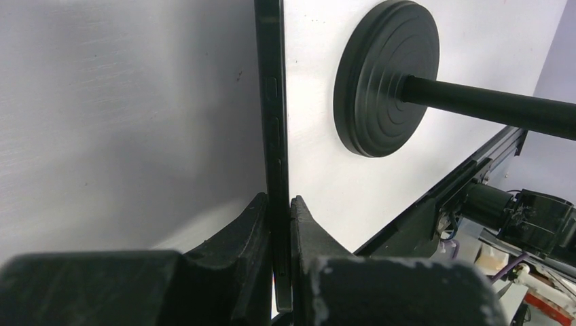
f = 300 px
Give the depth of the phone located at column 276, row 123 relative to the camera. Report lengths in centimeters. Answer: 9.3 cm
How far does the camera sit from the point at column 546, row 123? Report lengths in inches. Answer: 6.0 in
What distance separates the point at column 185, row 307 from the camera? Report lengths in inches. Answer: 1.6 in
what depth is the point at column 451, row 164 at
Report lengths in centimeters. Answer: 39.7 cm
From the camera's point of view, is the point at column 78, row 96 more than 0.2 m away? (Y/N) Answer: N
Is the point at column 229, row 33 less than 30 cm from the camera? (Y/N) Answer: Y
